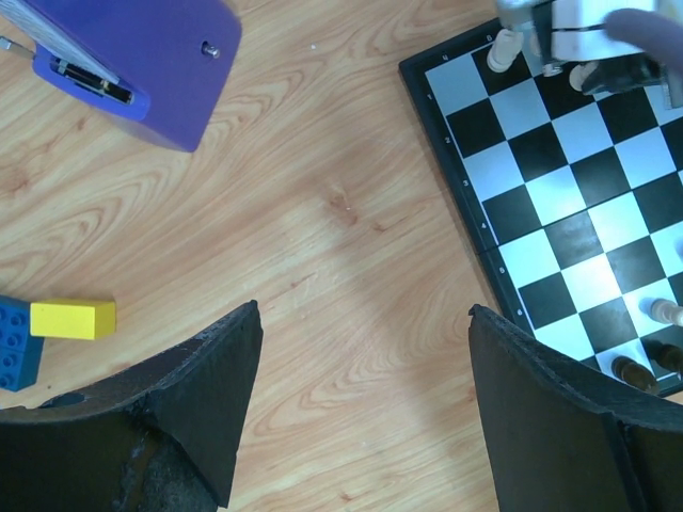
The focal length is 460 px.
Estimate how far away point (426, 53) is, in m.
0.314
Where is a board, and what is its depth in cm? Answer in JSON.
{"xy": [598, 180], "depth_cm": 30.9}
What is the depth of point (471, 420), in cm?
34.2
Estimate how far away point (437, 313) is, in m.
0.339
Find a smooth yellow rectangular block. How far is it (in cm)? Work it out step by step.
Pixel: (73, 319)
Endpoints: (71, 338), (74, 300)
Span in pixels = sqrt((74 - 71)^2 + (338 - 300)^2) = 38 px
Real span ≈ 2.8 cm
Depth = focal length * real span / span in pixels = 460 * 2.8 / 38 = 33.9 cm
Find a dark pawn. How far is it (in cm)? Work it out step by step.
Pixel: (629, 370)
Endpoints: (612, 362), (657, 386)
Span in pixels = sqrt((657 - 612)^2 + (386 - 362)^2) = 51 px
Real span ≈ 3.1 cm
Depth = focal length * real span / span in pixels = 460 * 3.1 / 51 = 28.0 cm
